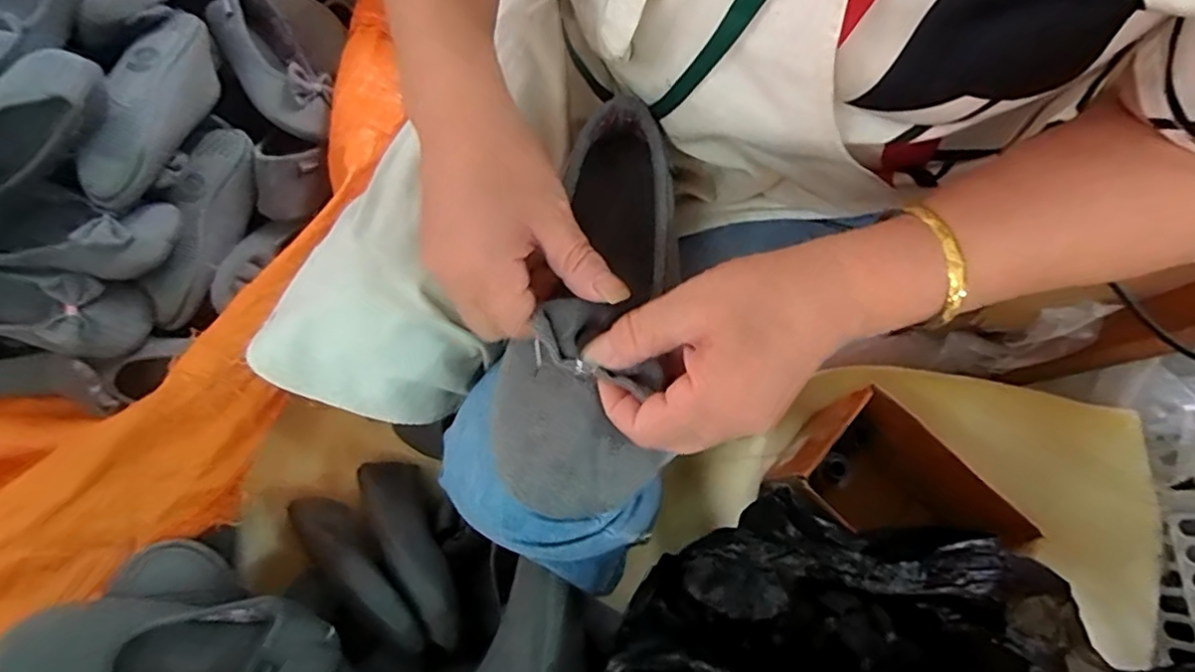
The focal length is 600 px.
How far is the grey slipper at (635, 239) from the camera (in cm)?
32.9
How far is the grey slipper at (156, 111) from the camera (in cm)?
65.8
